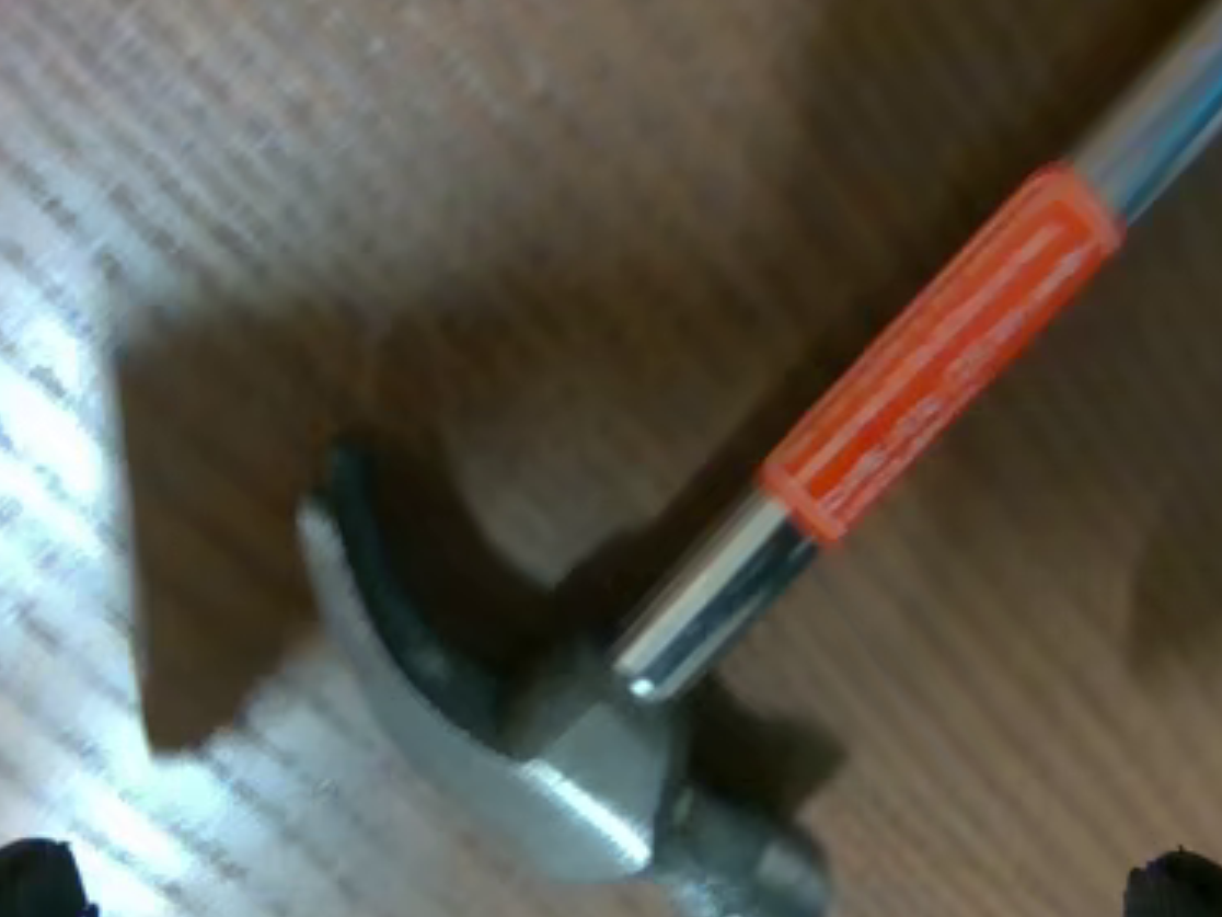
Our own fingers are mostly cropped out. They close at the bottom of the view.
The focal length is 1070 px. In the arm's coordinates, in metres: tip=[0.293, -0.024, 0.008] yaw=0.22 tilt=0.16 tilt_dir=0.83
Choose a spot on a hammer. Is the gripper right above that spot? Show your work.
Hammer: pixel (546, 741)
Where the gripper would land: (591, 859)
Offset right in the picture ≈ -0.004 m
Offset up in the picture ≈ 0.013 m
Picture right, in the arm's axes = (cos(yaw), sin(yaw)) = (cos(0.22), sin(0.22)) = (0.976, 0.218)
Picture up, in the arm's axes = (-sin(yaw), cos(yaw)) = (-0.218, 0.976)
Move = offset right × picture right + offset up × picture up = -0.004 × (0.976, 0.218) + 0.013 × (-0.218, 0.976) = (-0.007, 0.012) m
Goal = tip + move = (0.293, -0.024) + (-0.007, 0.012) = (0.286, -0.012) m
Distance to move = √((-0.007)² + 0.012²) = 0.014 m
Lined up (within 0.02 m)? 0.014 < 0.02, so yes
